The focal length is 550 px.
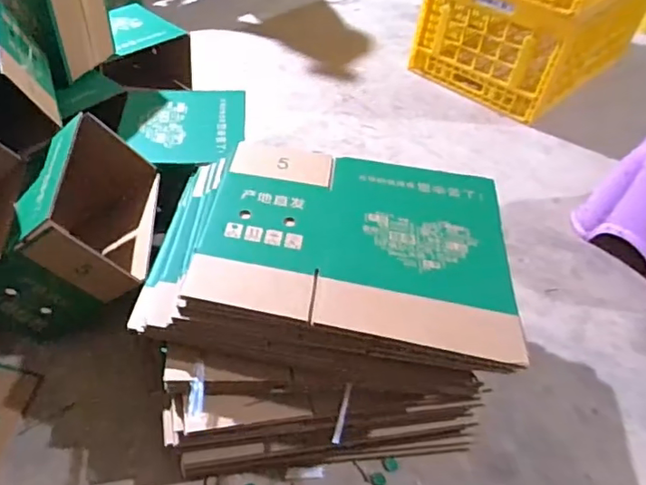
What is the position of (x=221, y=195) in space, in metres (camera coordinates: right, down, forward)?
(-0.176, -0.082, 0.913)

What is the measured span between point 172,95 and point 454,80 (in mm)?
872

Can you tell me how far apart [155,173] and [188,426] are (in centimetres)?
48.6

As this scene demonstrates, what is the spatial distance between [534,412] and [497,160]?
0.722m

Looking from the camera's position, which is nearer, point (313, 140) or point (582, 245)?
point (582, 245)

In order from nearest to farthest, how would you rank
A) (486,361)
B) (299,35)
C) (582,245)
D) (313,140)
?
(486,361)
(582,245)
(313,140)
(299,35)

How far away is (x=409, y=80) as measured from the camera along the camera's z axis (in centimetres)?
170.9

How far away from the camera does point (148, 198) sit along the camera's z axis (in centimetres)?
101.5

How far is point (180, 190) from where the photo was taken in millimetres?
1045

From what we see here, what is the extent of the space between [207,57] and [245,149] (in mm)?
944

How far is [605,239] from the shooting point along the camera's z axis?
4.234 feet

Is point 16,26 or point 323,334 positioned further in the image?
point 16,26

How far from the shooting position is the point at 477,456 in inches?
36.79

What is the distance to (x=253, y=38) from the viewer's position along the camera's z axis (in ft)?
6.185

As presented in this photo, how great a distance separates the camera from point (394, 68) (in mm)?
1743

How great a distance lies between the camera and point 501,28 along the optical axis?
1.519 metres

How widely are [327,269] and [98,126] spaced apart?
492mm

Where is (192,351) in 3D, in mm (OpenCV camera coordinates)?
(-196, 157, 803)

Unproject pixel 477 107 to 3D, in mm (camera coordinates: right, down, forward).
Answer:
(420, -392, 1645)

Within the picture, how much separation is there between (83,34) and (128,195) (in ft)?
1.539

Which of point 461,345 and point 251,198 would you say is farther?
point 251,198

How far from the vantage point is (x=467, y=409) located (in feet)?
2.951

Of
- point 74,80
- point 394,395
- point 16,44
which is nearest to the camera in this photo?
point 394,395
